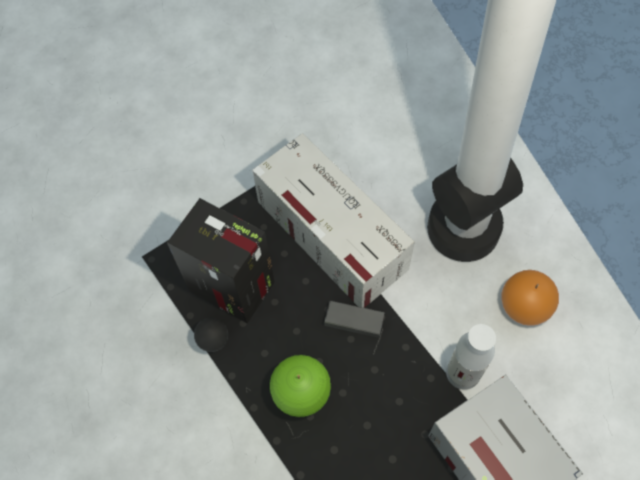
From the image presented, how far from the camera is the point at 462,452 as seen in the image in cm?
85.2

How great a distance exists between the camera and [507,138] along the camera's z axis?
81.3 centimetres

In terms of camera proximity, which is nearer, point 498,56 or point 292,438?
point 498,56

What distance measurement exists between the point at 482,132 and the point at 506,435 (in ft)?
1.097

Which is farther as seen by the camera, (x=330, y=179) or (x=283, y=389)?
(x=330, y=179)

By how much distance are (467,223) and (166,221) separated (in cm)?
41.3

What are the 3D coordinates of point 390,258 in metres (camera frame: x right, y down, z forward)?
(0.085, 0.022, 0.938)

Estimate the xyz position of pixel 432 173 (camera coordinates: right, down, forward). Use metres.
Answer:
(0.158, -0.094, 1.093)

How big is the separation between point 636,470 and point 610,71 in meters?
1.527

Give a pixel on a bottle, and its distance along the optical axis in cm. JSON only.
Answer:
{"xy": [471, 357], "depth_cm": 86.0}

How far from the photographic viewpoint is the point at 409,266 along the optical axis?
1015 millimetres

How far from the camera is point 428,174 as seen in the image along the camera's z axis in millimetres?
1092

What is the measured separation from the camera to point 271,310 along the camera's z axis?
1007mm

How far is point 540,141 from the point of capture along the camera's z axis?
81.78 inches

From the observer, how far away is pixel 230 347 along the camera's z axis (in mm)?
987

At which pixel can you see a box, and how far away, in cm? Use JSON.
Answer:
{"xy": [333, 220], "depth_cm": 96.2}

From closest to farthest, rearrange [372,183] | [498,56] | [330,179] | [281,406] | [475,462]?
1. [498,56]
2. [475,462]
3. [281,406]
4. [330,179]
5. [372,183]

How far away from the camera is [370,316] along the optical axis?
984 millimetres

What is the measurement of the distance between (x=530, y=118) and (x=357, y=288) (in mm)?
1326
